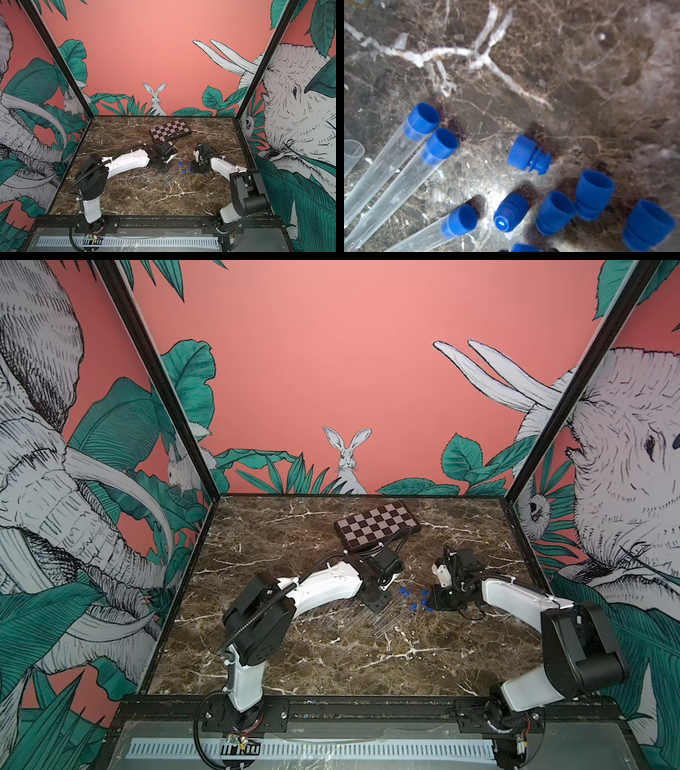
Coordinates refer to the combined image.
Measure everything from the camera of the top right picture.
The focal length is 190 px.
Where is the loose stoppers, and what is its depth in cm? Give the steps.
Position in the image: (553, 212)
Endpoints: (541, 233), (567, 196)
Apparent size = sqrt((567 - 541)^2 + (233 - 196)^2) = 45 px
Real size: about 2.3 cm
Distance from the camera = focal length * real size / apparent size = 190 * 2.3 / 45 = 9.7 cm
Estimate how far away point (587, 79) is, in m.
0.090
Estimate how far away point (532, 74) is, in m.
0.098
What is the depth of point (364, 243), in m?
0.171
